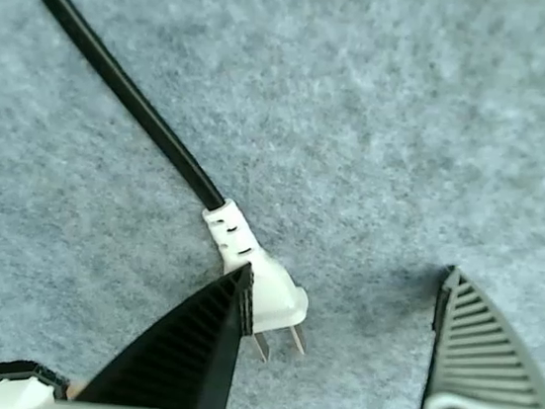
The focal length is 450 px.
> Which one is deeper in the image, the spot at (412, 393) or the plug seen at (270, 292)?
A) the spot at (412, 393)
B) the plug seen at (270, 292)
A) the spot at (412, 393)
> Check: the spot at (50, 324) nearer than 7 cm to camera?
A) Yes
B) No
B) No
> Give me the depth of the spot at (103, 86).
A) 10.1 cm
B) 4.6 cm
A) 10.1 cm
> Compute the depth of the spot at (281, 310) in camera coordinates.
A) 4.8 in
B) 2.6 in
A) 4.8 in
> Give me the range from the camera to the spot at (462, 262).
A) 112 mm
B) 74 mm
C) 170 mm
A) 112 mm
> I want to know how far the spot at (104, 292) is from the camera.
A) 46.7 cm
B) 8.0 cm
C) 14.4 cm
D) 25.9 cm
C) 14.4 cm
